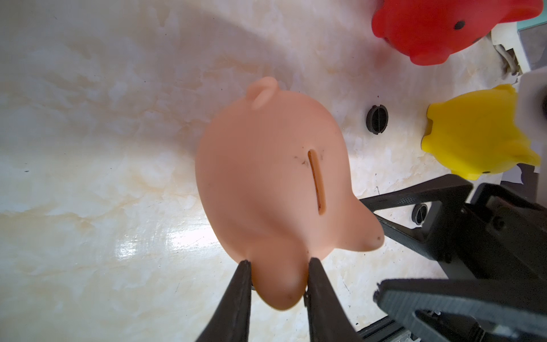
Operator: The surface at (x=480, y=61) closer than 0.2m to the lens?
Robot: no
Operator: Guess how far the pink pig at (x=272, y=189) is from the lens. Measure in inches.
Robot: 3.5in
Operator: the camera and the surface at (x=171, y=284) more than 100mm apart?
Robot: yes
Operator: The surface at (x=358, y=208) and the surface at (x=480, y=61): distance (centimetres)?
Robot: 46.4cm
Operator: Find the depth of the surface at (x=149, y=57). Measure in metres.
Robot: 0.136m
